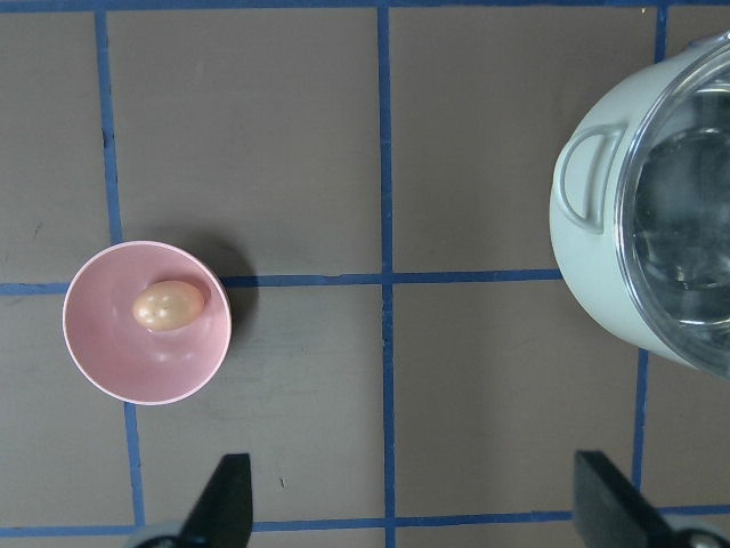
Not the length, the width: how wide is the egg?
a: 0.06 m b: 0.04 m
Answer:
a
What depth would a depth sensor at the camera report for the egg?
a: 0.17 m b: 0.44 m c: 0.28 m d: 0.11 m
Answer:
b
